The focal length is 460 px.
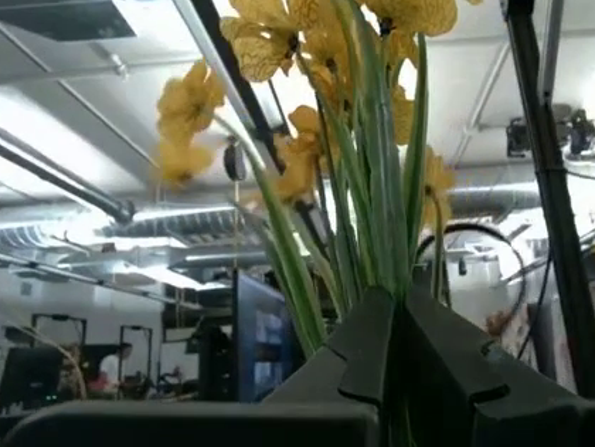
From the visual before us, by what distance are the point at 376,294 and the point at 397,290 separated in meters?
0.011

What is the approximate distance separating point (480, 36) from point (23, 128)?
3285 mm

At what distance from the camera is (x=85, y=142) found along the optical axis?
384.2cm

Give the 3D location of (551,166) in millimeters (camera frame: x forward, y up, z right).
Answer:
(678, 90, 399)

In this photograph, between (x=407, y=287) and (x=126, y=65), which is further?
(x=126, y=65)

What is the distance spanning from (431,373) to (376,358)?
1.3 cm

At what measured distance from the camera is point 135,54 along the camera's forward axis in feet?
9.810

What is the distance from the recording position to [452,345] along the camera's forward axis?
7.1 cm

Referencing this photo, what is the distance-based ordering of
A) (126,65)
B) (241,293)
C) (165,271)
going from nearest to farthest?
(241,293)
(126,65)
(165,271)

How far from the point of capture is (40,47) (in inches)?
114.47

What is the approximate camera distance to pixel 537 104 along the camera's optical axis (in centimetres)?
70.7

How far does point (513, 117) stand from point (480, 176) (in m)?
0.789

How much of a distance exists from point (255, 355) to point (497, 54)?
2.589 meters

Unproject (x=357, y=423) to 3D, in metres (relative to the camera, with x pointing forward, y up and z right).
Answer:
(0.035, -0.015, 0.005)

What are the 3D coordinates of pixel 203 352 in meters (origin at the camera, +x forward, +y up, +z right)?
(1.367, -0.375, -0.268)

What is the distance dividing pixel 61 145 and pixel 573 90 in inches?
154.62

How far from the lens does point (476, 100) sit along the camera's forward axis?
331.7cm

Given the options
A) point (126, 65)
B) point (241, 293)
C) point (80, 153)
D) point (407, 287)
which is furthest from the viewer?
point (80, 153)

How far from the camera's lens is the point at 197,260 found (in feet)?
17.864

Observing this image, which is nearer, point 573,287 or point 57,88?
point 573,287

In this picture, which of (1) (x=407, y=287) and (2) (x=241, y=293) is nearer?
(1) (x=407, y=287)

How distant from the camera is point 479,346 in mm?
70

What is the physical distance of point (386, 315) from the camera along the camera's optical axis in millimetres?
85
